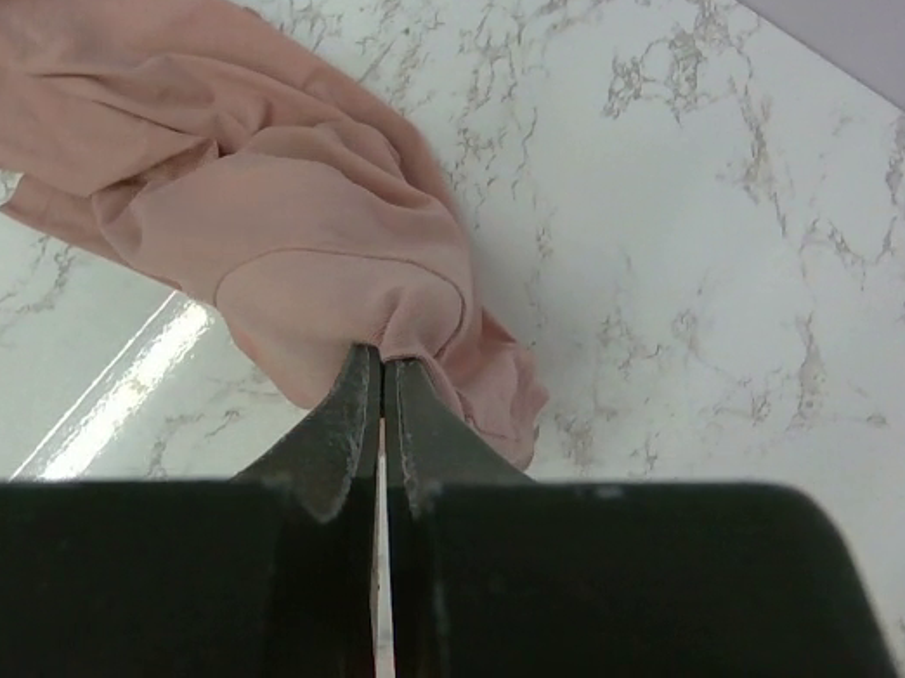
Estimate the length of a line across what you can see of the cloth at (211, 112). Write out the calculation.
Actual size ≈ 18.5 cm
Opposite edges: (114, 261), (269, 26)
Size in pixels = √((269 - 114)² + (261 - 26)²) = 282 px
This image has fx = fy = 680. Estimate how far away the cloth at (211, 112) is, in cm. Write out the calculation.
Depth = focal length × actual size / size in pixels = 680 × 18.5 / 282 = 44.6 cm
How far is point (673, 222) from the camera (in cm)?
45.3
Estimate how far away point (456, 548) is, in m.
0.034
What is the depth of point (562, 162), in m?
0.463
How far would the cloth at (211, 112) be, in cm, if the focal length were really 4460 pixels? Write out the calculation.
Depth = focal length × actual size / size in pixels = 4460 × 18.5 / 282 = 292.6 cm
